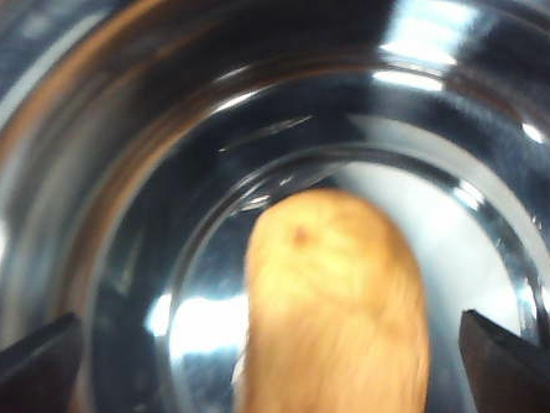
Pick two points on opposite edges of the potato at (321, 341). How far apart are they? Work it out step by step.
Real size ~ 4.5 cm
Edge pixels: (247, 341), (427, 341)
Apparent size = 427 - 247 = 180 px
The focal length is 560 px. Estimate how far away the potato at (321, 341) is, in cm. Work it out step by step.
Distance = focal length * real size / apparent size = 560 * 4.5 / 180 = 14.0 cm
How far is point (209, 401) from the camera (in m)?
0.188
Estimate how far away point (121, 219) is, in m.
0.169
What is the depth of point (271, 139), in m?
0.196
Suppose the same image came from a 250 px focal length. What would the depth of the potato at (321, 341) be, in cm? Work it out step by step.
Distance = focal length * real size / apparent size = 250 * 4.5 / 180 = 6.2 cm
